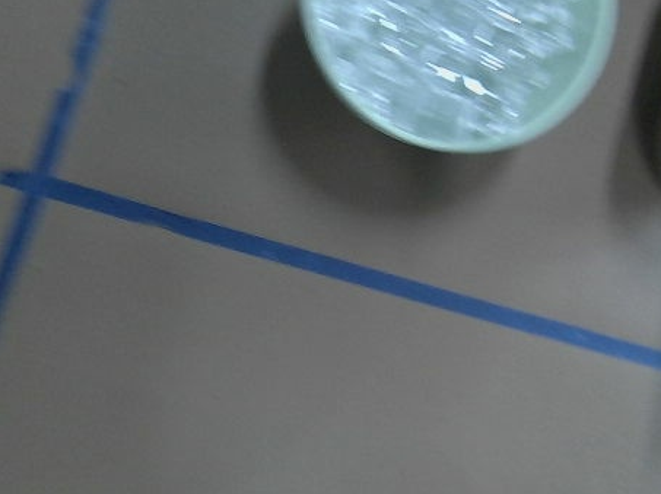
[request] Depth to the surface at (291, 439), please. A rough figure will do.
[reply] 0.33 m
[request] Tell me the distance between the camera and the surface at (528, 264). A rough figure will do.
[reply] 0.35 m
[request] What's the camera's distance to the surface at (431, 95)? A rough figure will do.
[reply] 0.32 m
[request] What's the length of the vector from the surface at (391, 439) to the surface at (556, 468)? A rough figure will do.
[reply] 0.09 m
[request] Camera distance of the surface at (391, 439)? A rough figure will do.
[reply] 0.34 m
